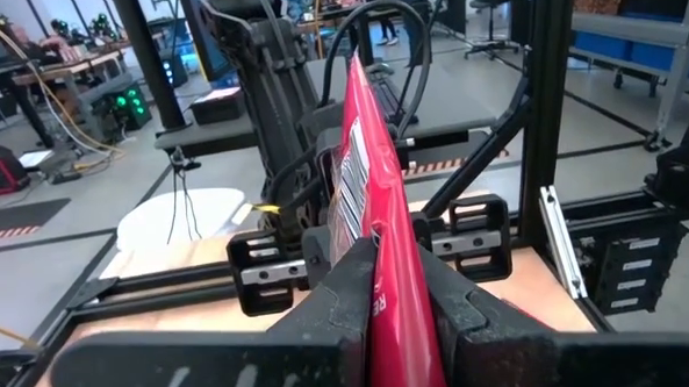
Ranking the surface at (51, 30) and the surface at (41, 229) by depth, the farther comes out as the surface at (51, 30).
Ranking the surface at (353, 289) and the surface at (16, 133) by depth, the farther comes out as the surface at (16, 133).
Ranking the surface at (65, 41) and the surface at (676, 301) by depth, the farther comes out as the surface at (65, 41).
